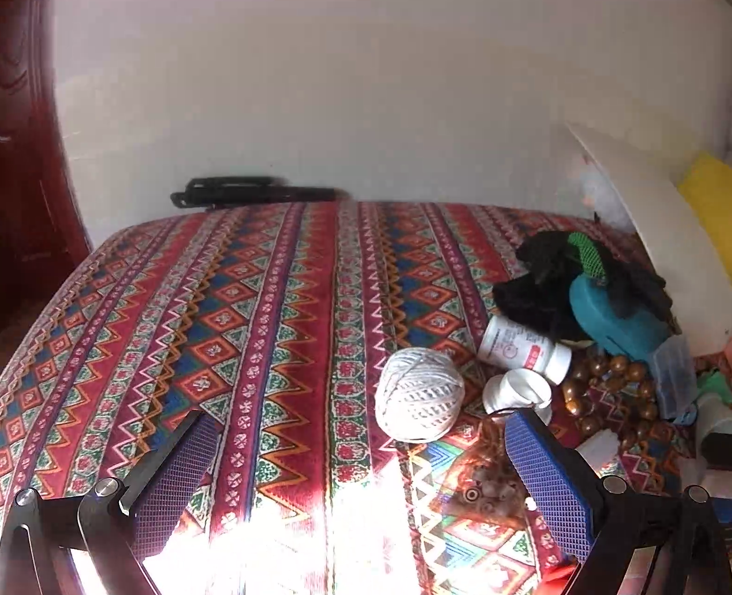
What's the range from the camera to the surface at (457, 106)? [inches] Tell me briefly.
Somewhere near 20.7 in.
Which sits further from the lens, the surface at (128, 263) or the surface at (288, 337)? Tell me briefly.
The surface at (128, 263), by depth.
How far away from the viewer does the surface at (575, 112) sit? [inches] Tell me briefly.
It's roughly 20.4 in from the lens.
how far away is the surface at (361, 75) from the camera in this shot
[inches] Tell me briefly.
I'd estimate 19.3 in.
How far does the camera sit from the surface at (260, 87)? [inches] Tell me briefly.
Roughly 19.3 in from the viewpoint.
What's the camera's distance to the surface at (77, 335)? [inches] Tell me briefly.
That's 11.4 in.
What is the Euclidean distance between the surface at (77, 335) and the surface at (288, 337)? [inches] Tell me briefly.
It's about 10.0 in.
